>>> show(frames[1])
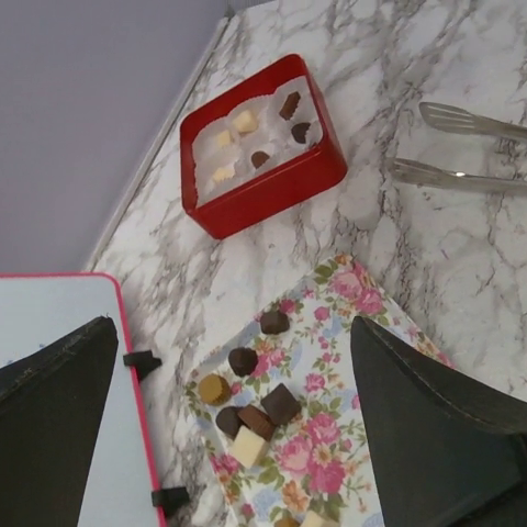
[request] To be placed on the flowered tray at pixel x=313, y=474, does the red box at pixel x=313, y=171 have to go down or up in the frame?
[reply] down
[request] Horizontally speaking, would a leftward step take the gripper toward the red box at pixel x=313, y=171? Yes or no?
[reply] no
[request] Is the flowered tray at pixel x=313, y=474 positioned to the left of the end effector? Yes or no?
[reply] no
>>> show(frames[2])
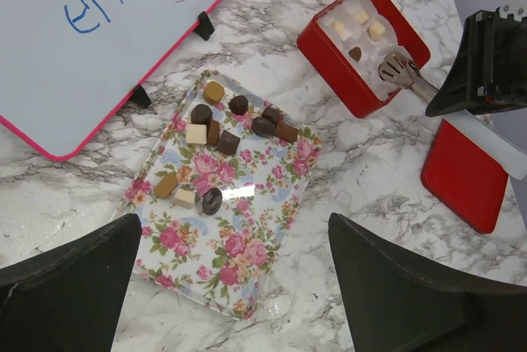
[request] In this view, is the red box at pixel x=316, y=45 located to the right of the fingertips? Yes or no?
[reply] yes
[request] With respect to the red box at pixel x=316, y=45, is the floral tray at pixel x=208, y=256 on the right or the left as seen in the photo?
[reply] left
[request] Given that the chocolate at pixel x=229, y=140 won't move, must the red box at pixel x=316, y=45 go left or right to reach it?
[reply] left
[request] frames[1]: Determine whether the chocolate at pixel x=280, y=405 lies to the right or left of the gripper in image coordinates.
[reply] right
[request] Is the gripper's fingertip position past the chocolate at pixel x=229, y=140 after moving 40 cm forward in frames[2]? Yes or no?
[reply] yes
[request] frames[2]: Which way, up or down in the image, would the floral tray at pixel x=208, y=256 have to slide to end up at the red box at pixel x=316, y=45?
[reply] up
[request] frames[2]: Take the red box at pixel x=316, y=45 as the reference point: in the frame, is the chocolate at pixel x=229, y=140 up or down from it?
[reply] down
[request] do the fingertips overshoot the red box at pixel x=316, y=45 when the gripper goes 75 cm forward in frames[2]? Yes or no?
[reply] yes
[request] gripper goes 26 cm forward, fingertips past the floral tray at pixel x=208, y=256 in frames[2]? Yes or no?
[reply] yes
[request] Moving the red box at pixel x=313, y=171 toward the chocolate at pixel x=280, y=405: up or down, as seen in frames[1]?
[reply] down
